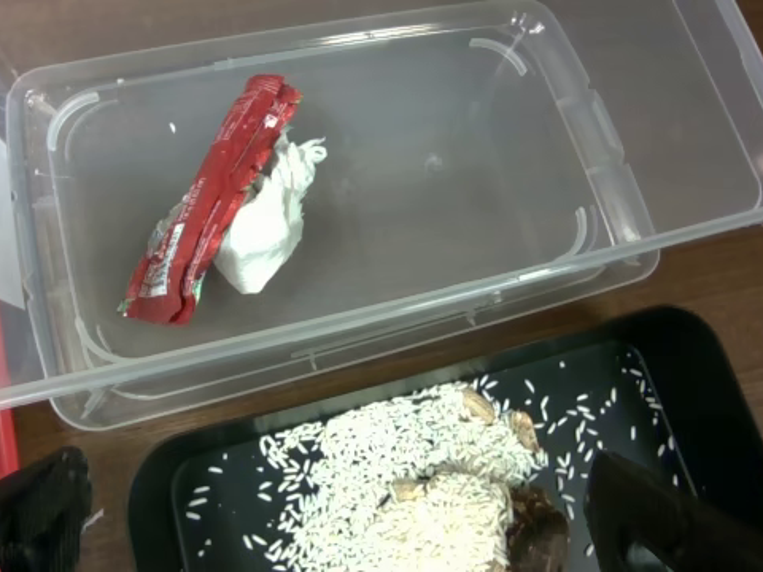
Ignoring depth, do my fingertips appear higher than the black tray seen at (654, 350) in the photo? no
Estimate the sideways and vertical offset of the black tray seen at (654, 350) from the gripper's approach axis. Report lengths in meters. right 0.161 m, then down 0.069 m
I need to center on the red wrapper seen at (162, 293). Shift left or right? left
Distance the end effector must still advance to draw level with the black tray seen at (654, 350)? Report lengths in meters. around 0.154 m
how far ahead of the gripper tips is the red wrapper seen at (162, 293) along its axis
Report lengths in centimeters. around 11.5 cm
